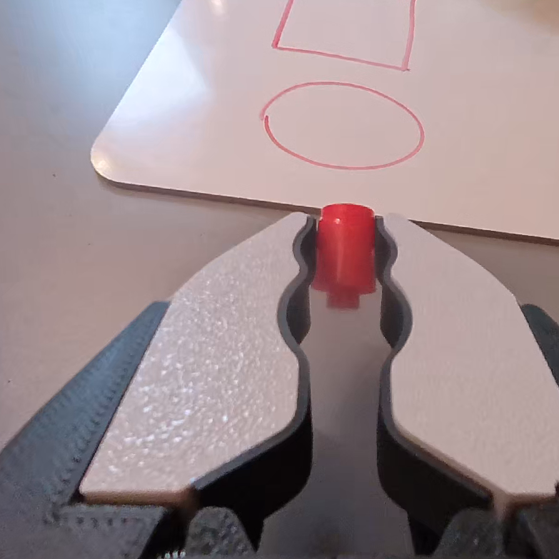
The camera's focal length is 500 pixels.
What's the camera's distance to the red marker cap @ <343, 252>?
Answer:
0.132 m
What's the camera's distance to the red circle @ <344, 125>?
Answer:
0.228 m
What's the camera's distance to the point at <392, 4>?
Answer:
0.280 m
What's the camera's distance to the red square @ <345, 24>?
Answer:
0.272 m
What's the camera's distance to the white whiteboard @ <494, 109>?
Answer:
0.229 m
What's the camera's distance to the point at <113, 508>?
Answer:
0.067 m
